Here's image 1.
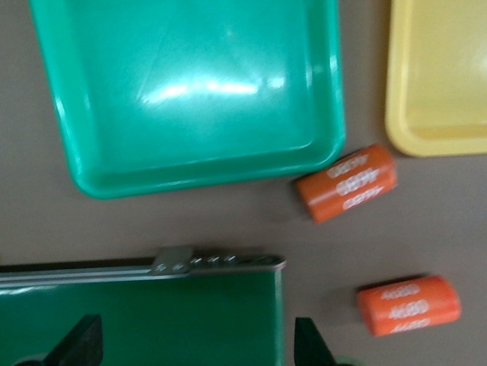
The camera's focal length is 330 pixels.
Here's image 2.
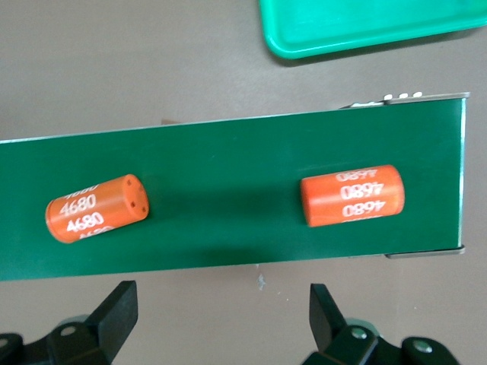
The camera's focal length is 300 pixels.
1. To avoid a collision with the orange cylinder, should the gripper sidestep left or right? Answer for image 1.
left
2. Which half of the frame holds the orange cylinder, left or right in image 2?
left
